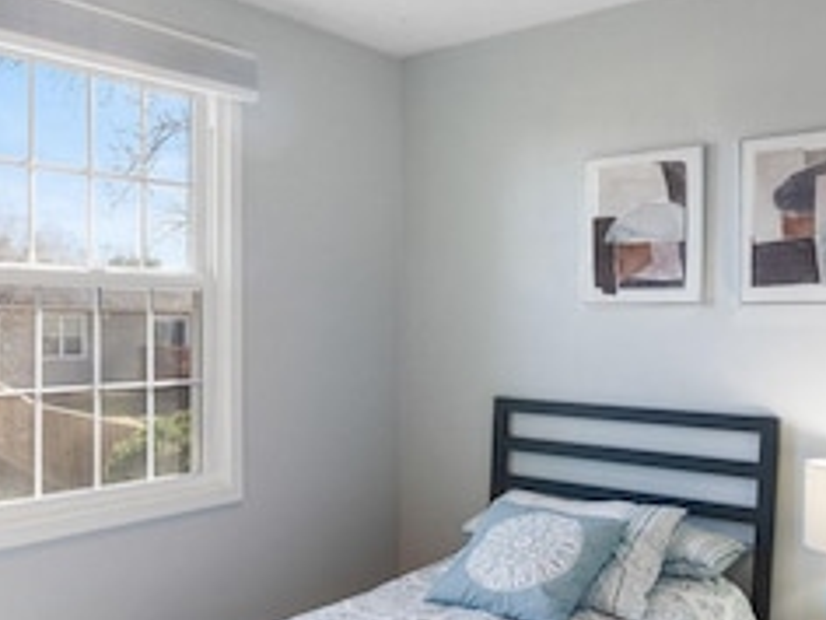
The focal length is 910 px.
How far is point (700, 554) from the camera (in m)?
2.650
